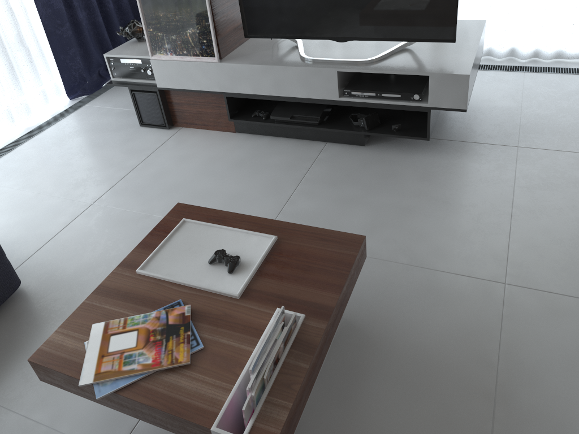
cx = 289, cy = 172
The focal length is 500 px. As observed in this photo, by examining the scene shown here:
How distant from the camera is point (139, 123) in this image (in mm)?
3504

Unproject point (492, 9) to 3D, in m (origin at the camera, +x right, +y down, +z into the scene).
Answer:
(1.48, -1.19, 3.64)

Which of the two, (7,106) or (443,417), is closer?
(443,417)

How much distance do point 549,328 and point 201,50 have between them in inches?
89.8

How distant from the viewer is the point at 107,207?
2.72 m

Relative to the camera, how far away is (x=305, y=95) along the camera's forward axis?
2848mm

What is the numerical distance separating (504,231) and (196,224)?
52.5 inches

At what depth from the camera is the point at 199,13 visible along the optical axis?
2.86m

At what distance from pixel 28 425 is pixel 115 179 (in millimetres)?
1523

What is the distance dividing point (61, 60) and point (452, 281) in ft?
11.2

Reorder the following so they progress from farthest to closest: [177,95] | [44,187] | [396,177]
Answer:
1. [177,95]
2. [44,187]
3. [396,177]

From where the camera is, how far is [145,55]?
10.7ft

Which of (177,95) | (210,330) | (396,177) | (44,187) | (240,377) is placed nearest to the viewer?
(240,377)

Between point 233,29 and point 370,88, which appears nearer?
point 370,88

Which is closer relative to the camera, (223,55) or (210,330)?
(210,330)

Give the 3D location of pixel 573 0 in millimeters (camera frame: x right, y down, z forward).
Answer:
(1930, -1173, 3400)

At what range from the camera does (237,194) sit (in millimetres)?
2680

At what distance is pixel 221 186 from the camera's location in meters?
2.76

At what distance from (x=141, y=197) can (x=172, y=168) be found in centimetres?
30

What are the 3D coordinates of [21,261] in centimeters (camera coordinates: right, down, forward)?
(-129, 43, 240)

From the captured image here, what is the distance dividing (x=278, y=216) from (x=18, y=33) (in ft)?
8.17

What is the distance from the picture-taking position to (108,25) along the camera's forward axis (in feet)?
14.4

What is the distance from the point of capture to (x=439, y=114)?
115 inches
